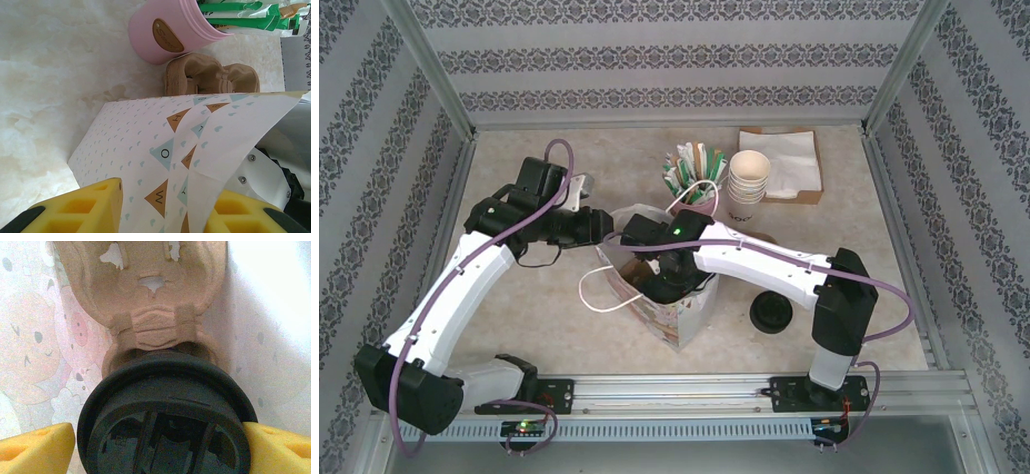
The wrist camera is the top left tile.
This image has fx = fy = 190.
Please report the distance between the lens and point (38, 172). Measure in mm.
about 260 millimeters
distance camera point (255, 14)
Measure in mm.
about 168 millimeters
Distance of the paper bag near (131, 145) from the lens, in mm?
about 145 millimeters
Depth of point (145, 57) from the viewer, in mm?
about 337 millimeters
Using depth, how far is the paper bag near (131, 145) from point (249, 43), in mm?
about 524 millimeters
